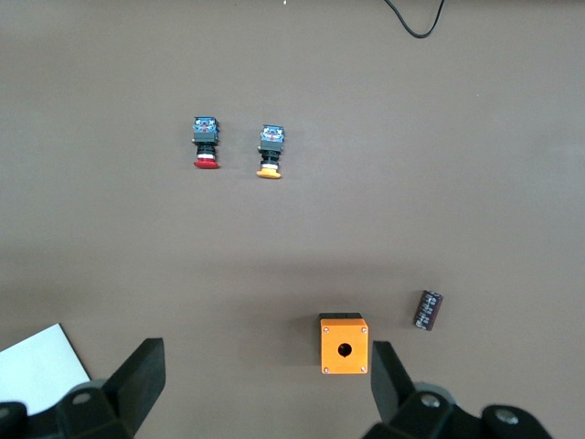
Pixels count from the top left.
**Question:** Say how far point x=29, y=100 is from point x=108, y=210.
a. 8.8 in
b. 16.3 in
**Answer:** a. 8.8 in

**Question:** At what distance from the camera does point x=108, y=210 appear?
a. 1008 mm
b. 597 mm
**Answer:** b. 597 mm

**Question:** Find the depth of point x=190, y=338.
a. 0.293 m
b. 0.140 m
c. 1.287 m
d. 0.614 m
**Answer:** d. 0.614 m

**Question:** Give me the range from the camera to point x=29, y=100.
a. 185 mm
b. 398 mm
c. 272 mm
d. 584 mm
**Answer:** d. 584 mm

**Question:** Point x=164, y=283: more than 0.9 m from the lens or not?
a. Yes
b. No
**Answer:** b. No

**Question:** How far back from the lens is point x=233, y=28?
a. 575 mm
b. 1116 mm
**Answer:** a. 575 mm

